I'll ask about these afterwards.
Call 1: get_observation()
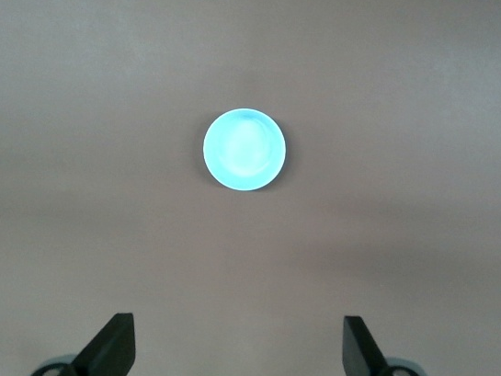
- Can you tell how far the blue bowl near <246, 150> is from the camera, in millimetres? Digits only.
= 561
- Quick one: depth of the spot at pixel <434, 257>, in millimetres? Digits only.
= 586
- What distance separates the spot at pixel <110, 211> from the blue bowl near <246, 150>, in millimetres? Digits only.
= 246
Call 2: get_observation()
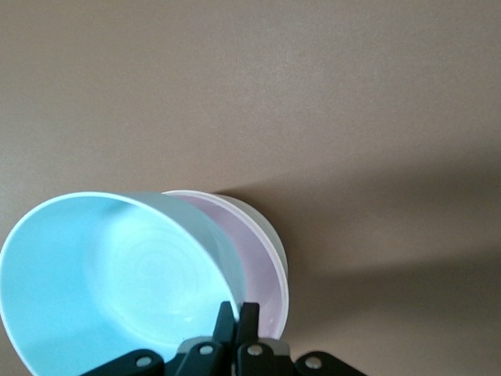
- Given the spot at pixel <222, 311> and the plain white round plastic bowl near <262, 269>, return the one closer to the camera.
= spot at pixel <222, 311>
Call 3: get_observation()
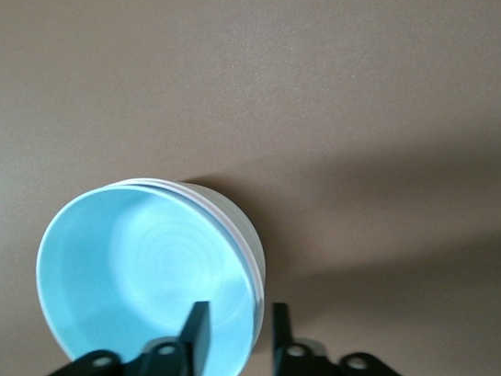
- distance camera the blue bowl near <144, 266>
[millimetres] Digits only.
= 224
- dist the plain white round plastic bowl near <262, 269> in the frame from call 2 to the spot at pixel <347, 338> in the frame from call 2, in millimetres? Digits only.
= 75
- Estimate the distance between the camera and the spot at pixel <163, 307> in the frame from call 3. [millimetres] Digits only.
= 224
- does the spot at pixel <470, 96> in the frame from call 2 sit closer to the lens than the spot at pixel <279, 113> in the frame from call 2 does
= yes
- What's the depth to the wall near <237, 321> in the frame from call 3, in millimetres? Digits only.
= 202
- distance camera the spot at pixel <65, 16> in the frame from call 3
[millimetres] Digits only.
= 228
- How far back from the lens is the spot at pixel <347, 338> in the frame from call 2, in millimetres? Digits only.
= 235
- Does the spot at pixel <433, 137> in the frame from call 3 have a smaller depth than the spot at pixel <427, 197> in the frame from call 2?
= yes
